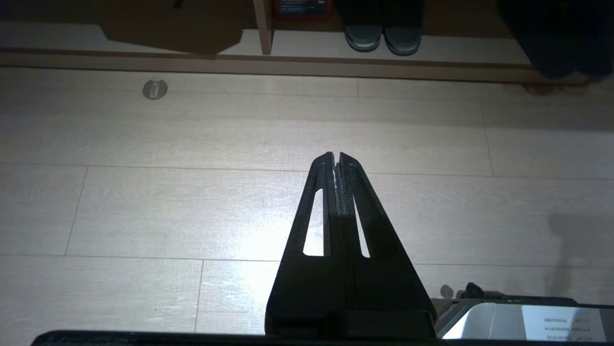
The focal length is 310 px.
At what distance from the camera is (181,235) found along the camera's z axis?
652mm

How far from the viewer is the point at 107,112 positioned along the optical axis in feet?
2.42

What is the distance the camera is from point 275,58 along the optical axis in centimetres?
71.6

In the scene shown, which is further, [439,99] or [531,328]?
[439,99]

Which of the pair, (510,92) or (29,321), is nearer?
(29,321)

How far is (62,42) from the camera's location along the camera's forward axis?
707mm

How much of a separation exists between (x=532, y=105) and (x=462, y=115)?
18.6 centimetres

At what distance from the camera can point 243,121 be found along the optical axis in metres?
0.74

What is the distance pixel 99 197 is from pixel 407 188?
68.1 cm

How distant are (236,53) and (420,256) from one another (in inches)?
23.77

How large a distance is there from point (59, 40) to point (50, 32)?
0.100 ft

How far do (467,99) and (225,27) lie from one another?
2.007ft

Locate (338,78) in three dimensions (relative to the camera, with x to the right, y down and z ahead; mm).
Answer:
(78, -246, 778)

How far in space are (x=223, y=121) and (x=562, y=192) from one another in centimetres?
80.0

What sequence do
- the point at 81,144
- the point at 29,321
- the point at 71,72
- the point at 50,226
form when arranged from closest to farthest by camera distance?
the point at 29,321
the point at 50,226
the point at 81,144
the point at 71,72

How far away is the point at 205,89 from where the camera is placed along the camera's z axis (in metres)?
0.76

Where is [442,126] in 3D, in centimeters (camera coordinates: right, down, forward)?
(32.7, -12.2, 74.6)

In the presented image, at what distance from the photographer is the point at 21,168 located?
695 millimetres

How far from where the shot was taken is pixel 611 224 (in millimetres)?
684

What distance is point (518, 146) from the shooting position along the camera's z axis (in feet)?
2.41

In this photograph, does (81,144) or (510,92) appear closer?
(81,144)

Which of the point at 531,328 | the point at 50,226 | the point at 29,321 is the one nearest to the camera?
the point at 531,328

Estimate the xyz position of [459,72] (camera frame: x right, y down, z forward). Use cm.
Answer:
(36.6, -25.1, 74.2)
